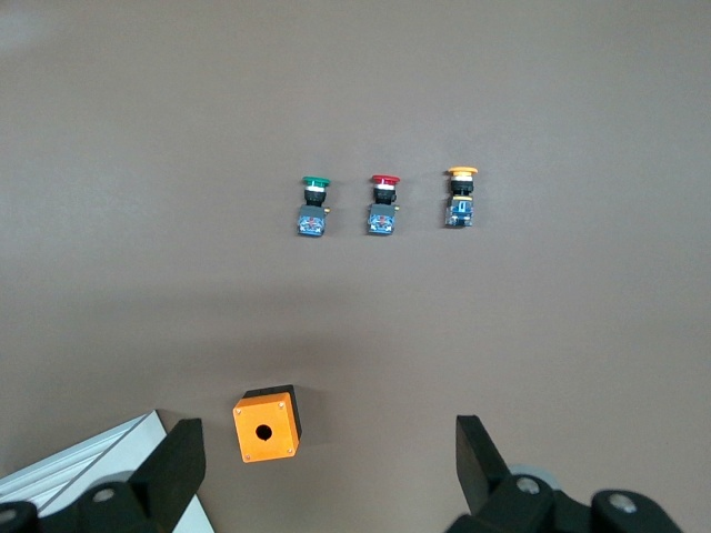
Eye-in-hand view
**Question:** open gripper how much for the orange box located at (x=268, y=422)? Use a full sentence.
**Answer:** The estimated width of the orange box located at (x=268, y=422) is 8 cm.

**Question:** the depth at the orange box located at (x=268, y=422)? Use a full sentence.
**Answer:** The camera sees the orange box located at (x=268, y=422) at a depth of 57 cm.

